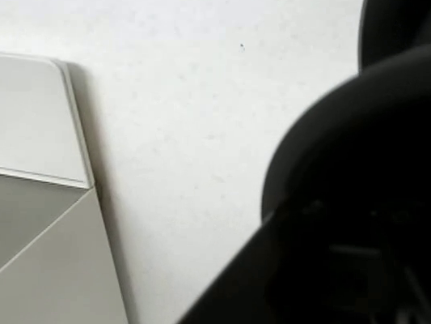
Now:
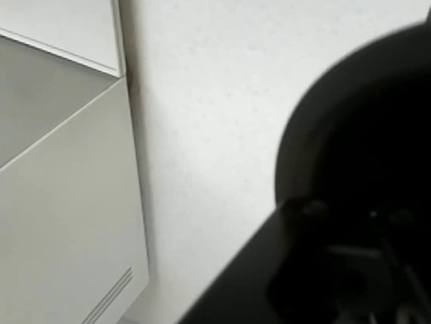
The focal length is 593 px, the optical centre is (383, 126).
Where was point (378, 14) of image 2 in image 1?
[319, 83]
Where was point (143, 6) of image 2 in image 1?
[104, 118]
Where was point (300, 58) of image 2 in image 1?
[256, 139]
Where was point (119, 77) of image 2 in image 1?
[88, 188]
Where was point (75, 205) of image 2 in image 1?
[57, 322]
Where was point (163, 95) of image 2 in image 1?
[134, 199]
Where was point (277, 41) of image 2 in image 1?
[232, 126]
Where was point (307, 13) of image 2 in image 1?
[255, 95]
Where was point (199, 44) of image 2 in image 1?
[160, 144]
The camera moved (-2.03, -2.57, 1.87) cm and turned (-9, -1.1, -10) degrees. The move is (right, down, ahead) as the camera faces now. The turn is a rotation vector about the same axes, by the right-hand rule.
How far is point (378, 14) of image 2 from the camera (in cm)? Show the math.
In image 1: (319, 83)
Lens distortion: small
With the camera's turn undone = (319, 83) rotated by (9, 1.1, 10) degrees = (346, -22)
Parallax in y = -22 - 14 = -36 px
Pixels from centre = -22 - 126 = -148 px
Depth = (focal length × move down - pixels from centre × move ahead) / parallax = (593 × (-2.57) - (-148) × 1.87) / (-36) = (-1524.01 - (-276.76)) / (-36) = -1247.25 / (-36) = 34.6 cm
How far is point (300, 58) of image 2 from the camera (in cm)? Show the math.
In image 1: (256, 139)
Lens distortion: small
With the camera's turn undone = (256, 139) rotated by (9, 1.1, 10) degrees = (274, 24)
Parallax in y = 24 - 58 = -34 px
Pixels from centre = 24 - 126 = -102 px
Depth = (focal length × move down - pixels from centre × move ahead) / parallax = (593 × (-2.57) - (-102) × 1.87) / (-34) = (-1524.01 - (-190.74)) / (-34) = -1333.27 / (-34) = 39.2 cm
